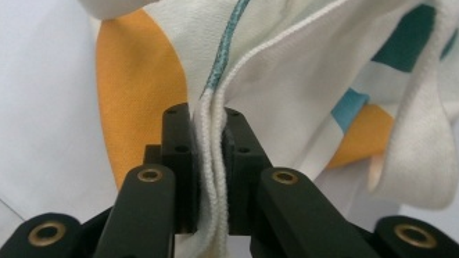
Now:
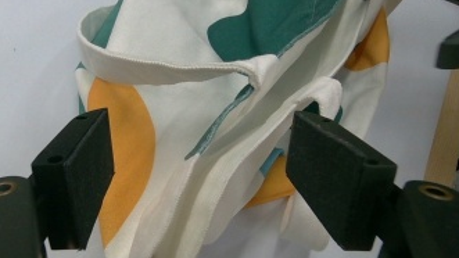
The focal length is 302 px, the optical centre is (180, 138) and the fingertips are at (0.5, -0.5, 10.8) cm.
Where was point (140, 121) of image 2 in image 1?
[163, 63]
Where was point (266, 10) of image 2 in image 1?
out of view
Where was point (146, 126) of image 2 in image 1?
[171, 70]
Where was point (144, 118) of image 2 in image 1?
[168, 58]
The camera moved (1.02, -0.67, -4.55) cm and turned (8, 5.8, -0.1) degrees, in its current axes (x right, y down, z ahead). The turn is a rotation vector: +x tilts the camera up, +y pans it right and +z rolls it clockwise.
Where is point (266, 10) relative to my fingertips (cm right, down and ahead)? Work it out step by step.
In image 1: out of view, so can't triangulate
Estimated depth ≈ 24.5 cm
Right of the camera ≈ 7.1 cm
Down from the camera ≈ -10.5 cm
Offset = (right, down, depth) - fingertips = (7.1, -10.5, 24.5) - (0.5, -0.5, 10.8) = (6.6, -10.0, 13.7) cm
Between the fingers? no
